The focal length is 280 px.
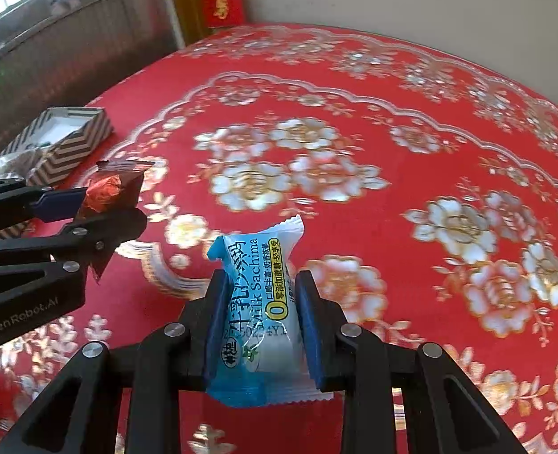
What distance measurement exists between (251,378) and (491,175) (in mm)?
252

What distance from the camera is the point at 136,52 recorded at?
57.4 cm

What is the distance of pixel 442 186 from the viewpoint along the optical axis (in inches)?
7.55

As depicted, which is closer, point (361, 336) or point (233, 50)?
point (361, 336)

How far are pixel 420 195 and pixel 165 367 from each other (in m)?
0.196

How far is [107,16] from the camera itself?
1.435ft

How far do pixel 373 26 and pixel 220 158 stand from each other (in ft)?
1.605

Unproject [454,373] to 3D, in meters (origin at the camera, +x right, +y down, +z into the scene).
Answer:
(0.051, 0.042, 0.059)

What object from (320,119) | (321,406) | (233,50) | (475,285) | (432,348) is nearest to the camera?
(432,348)

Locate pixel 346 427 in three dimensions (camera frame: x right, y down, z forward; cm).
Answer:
(1.7, 4.7, 5.0)

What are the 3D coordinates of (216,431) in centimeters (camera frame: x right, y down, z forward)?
(-3.0, 10.6, 11.0)

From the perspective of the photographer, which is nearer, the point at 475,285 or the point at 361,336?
the point at 361,336

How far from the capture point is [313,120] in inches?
9.99

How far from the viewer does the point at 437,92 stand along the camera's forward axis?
0.930ft

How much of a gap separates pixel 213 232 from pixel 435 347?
0.152 meters

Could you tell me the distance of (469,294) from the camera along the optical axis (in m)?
0.139

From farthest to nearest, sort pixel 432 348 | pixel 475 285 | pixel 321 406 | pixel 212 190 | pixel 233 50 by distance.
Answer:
pixel 233 50
pixel 212 190
pixel 475 285
pixel 321 406
pixel 432 348

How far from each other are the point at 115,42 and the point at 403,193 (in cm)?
76.0

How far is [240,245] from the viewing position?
0.374ft

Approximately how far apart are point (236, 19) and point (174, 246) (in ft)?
2.222

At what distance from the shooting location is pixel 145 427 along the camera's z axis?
42mm

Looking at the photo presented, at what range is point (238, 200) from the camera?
7.85 inches

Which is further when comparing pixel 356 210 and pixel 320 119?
pixel 320 119
